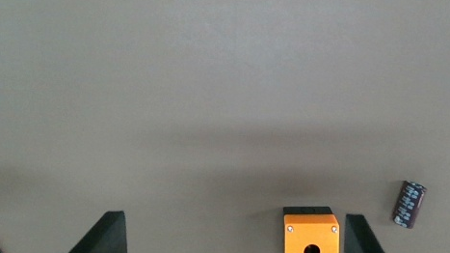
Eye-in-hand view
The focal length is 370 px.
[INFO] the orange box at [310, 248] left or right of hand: Right.
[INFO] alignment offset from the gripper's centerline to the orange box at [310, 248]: Right 78 millimeters, down 199 millimeters.
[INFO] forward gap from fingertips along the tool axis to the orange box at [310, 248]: 322 millimeters.
